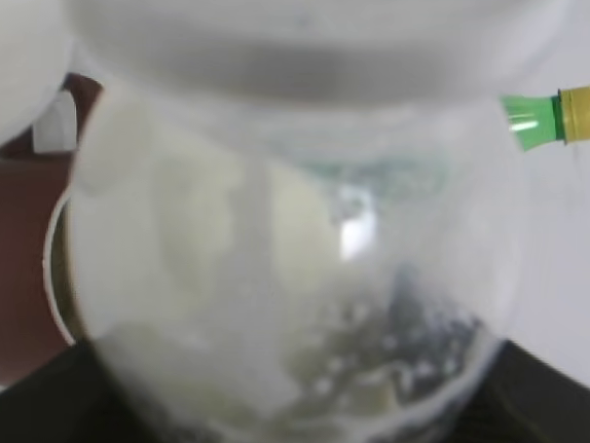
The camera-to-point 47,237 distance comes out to 143 mm.
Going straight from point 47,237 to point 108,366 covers 79 mm.
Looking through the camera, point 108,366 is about 78 mm away.
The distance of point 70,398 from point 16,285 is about 87 mm.
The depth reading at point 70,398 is 70 mm.
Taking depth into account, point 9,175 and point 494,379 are 151 mm apart.
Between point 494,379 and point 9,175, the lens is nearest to point 494,379.
